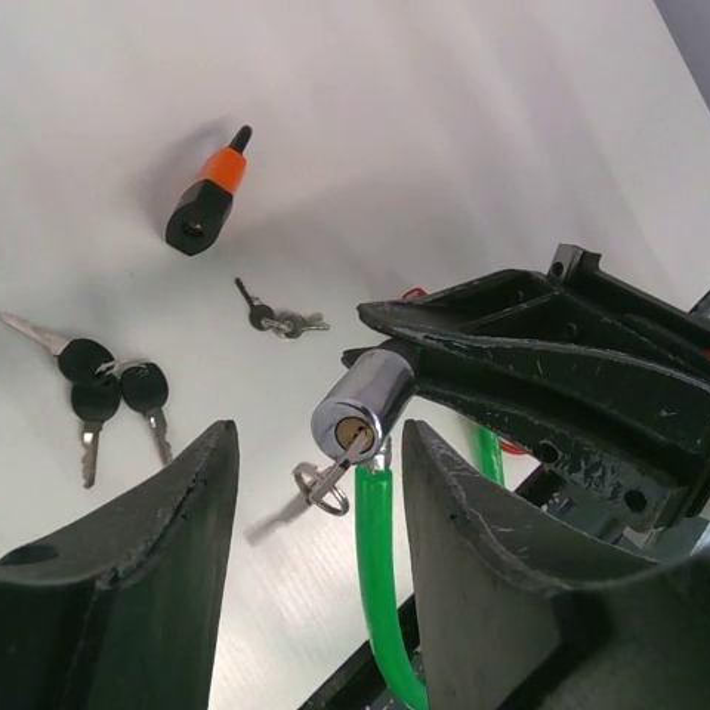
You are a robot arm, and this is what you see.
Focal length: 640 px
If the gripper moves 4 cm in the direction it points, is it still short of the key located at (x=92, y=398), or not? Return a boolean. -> true
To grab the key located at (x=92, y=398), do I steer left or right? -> The key located at (x=92, y=398) lies to the gripper's left.
